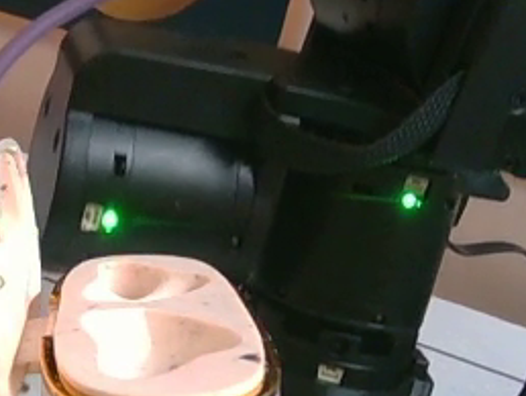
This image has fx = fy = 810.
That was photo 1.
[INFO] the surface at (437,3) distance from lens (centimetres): 19.8
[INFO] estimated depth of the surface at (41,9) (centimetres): 76.5
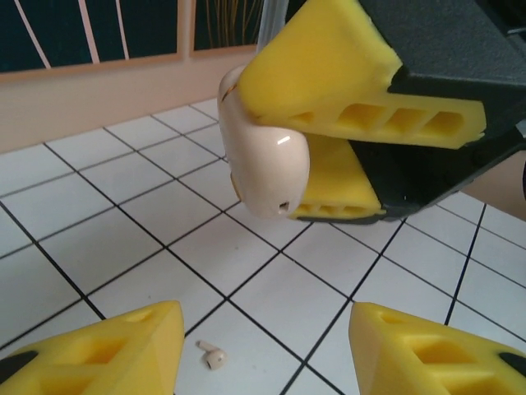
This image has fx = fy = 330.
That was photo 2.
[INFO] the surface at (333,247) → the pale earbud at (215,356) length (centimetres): 21.2
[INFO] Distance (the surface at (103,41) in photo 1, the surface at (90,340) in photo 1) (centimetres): 13.8
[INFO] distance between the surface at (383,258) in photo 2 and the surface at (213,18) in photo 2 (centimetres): 56.3
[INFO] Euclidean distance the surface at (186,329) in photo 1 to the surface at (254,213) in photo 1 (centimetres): 13.7
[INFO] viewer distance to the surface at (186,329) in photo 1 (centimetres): 7.8
